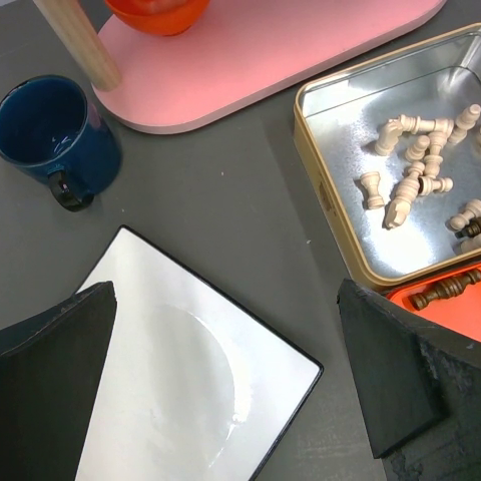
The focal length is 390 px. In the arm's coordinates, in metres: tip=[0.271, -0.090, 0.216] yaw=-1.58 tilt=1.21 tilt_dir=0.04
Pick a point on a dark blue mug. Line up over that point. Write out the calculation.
Dark blue mug: at (47, 129)
Going straight down, the gripper lands at: (258, 337)
Gap right in the image ≈ -0.198 m
Gap up in the image ≈ 0.197 m
Image right, in the arm's axes = (cos(yaw), sin(yaw)) = (cos(-1.58), sin(-1.58)) = (-0.009, -1.000)
Image up, in the arm's axes = (-sin(yaw), cos(yaw)) = (1.000, -0.009)
Move = gap right × image right + gap up × image up = -0.198 × (-0.009, -1.000) + 0.197 × (1.000, -0.009) = (0.199, 0.196) m
Goal = tip + move = (0.271, -0.090) + (0.199, 0.196) = (0.470, 0.106) m
Distance to move = √(0.199² + 0.196²) = 0.279 m
Lined up already (within 0.02 m)? 0.279 ≥ 0.02, so no
